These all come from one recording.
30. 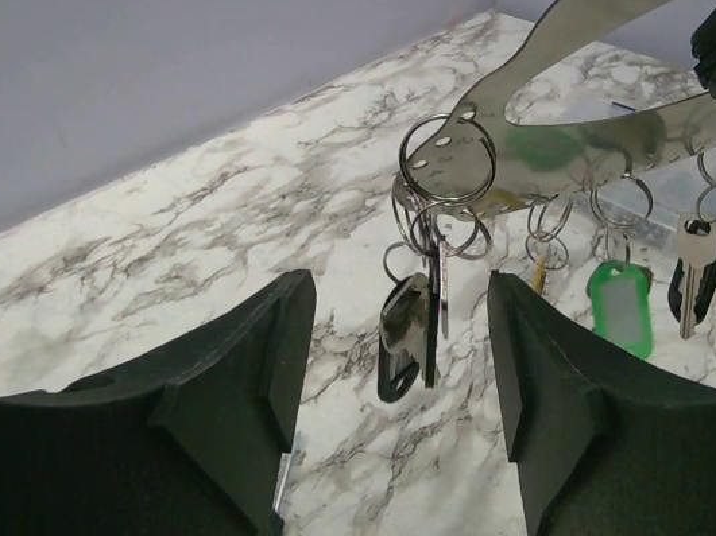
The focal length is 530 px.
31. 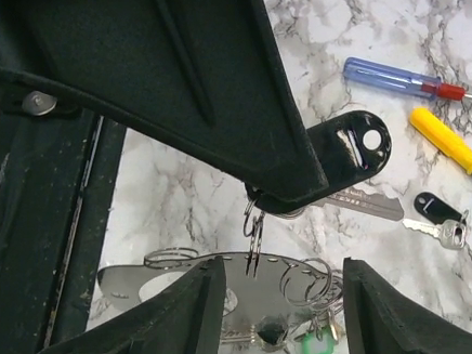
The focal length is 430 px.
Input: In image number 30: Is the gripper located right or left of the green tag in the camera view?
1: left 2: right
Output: 1
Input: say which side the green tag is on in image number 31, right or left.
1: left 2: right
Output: 2
